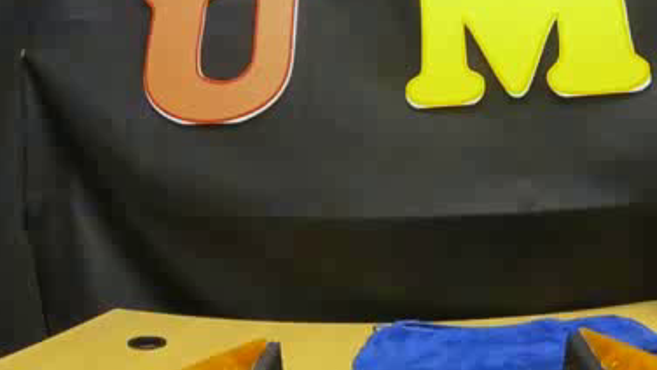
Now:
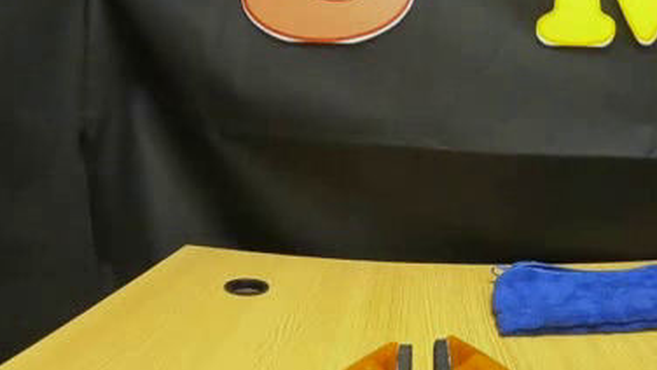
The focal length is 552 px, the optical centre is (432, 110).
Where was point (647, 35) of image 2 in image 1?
[518, 87]
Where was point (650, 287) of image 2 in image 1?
[519, 343]
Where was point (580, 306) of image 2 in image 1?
[431, 364]
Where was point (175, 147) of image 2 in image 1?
[105, 222]
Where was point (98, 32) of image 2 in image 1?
[35, 121]
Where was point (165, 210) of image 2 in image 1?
[103, 280]
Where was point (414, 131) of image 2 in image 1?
[297, 200]
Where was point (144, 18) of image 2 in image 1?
[69, 107]
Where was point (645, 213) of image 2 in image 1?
[536, 267]
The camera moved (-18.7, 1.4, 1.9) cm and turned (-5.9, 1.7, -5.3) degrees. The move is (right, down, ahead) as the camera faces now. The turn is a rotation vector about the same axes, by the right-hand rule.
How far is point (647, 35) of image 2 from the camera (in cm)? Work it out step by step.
Match in image 1: (518, 87)
Lens distortion: too large to triangulate
Depth by eye ≈ 68.3 cm
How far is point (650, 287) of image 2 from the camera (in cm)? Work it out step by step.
Match in image 1: (519, 343)
Lens distortion: too large to triangulate
Depth by eye ≈ 55.8 cm
